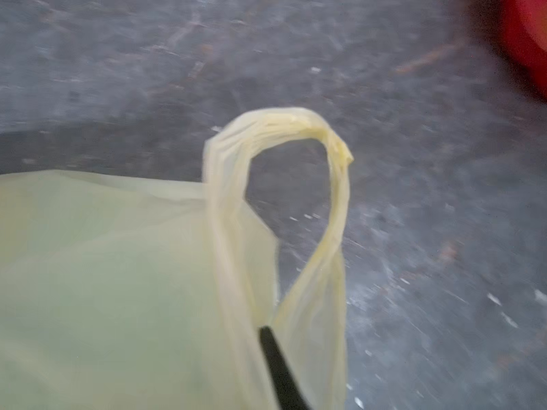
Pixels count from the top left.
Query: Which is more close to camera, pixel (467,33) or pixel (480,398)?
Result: pixel (480,398)
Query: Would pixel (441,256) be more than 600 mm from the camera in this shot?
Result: No.
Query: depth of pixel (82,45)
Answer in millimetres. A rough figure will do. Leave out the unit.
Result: 187
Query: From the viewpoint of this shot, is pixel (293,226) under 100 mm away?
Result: No.
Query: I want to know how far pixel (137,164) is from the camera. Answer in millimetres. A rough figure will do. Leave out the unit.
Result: 188
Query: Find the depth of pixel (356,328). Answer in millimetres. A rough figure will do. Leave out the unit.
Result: 212
